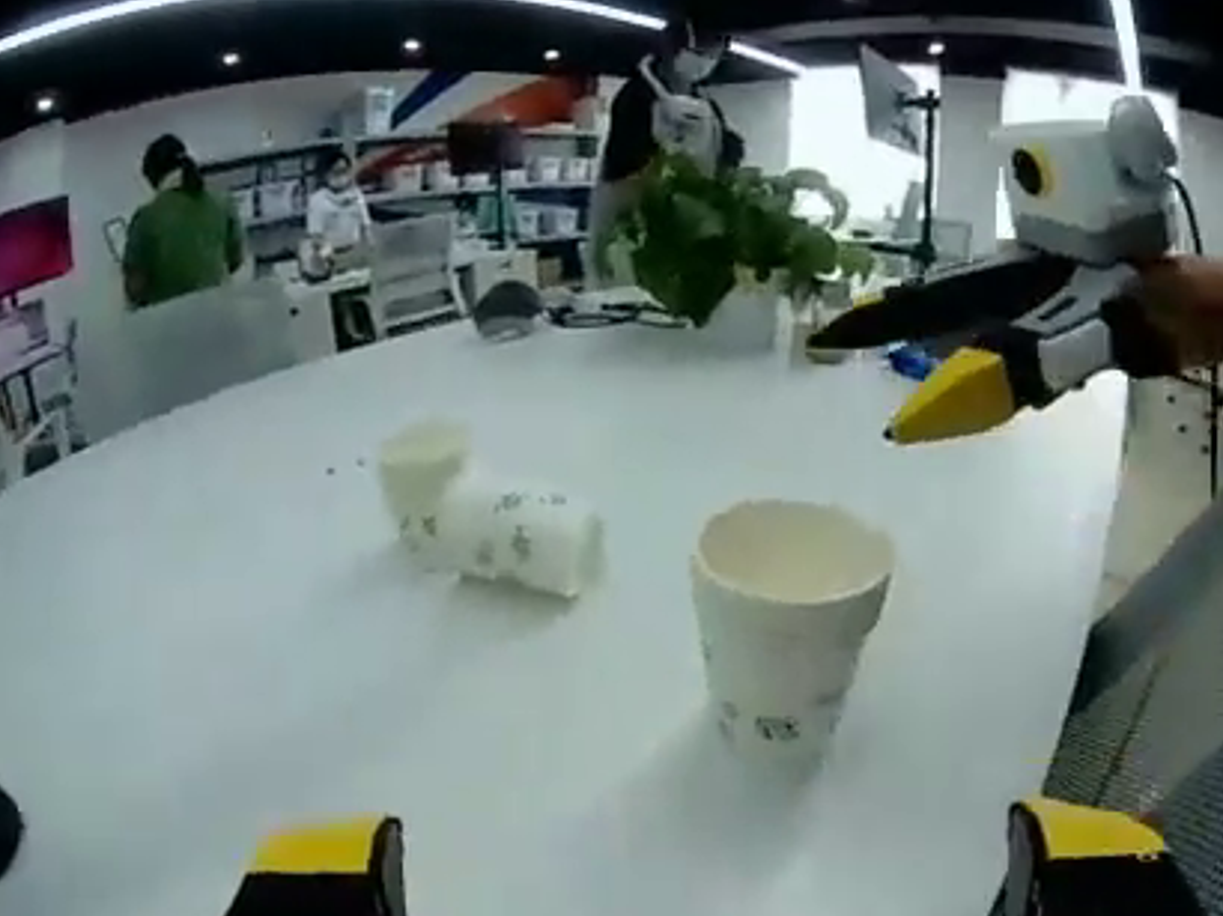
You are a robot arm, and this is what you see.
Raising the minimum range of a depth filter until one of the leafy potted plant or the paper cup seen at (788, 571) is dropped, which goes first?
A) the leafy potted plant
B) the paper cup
B)
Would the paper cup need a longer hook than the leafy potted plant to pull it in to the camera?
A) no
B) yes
A)
